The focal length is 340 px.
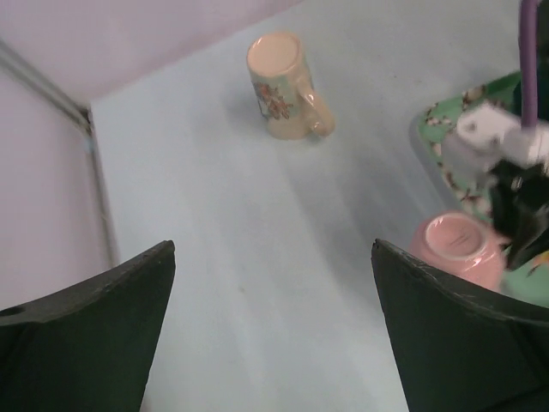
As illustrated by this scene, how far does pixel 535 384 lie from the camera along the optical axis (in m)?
0.06

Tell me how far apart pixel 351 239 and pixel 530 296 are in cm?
22.0

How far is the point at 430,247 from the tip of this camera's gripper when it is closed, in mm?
186

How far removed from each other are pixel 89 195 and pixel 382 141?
51.7cm

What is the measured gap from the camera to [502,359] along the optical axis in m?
0.06

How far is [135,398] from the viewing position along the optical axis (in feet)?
0.36

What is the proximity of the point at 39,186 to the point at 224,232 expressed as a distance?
0.29 m

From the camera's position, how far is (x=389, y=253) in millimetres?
128

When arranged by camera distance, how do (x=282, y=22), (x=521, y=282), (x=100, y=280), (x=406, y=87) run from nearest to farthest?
1. (x=100, y=280)
2. (x=521, y=282)
3. (x=406, y=87)
4. (x=282, y=22)

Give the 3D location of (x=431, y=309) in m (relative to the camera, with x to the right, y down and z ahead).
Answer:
(0.043, 0.028, 0.092)

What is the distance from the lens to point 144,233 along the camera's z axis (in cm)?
53.3

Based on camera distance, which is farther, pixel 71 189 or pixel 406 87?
pixel 71 189

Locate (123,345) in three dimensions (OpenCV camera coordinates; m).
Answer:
(-0.046, 0.041, 0.100)

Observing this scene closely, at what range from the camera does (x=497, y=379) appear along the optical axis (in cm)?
6.7

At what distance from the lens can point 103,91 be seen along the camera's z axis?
670 millimetres

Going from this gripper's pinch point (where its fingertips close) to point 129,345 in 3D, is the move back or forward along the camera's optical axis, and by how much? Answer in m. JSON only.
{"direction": "back", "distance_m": 0.045}

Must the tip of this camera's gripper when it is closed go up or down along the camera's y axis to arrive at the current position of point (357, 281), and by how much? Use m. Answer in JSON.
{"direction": "down", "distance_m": 0.078}

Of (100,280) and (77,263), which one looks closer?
(100,280)

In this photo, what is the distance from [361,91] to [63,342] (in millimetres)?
550

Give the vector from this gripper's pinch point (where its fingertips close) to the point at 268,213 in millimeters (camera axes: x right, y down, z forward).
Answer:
(-11, -11, 353)

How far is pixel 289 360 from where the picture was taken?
42.8 centimetres

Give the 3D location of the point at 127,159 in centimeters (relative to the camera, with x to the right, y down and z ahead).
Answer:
(-26.6, -8.7, 59.1)

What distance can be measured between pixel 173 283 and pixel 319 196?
0.25m

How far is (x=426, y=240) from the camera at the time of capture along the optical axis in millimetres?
284

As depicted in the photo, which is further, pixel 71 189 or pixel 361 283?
pixel 71 189

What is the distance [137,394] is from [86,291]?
4.4cm

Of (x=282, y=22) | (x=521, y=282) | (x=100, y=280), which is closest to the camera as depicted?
(x=100, y=280)
